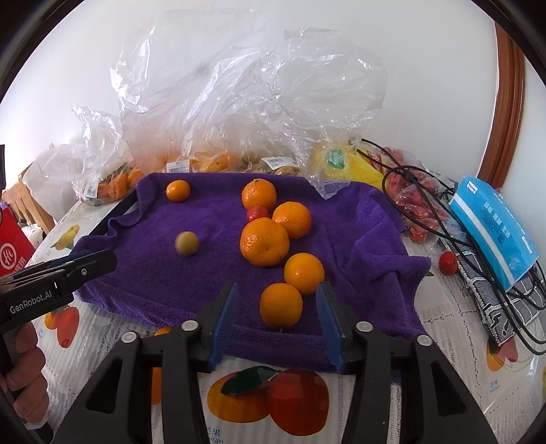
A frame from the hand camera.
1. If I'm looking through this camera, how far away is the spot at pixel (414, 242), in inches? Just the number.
8.5
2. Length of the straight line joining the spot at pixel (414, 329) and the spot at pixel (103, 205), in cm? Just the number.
46.4
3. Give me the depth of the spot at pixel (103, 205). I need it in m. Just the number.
0.291
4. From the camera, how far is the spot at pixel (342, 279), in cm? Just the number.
17.6
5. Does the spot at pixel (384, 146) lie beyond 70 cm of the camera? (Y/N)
N
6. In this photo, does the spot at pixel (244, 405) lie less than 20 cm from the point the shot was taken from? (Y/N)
Y
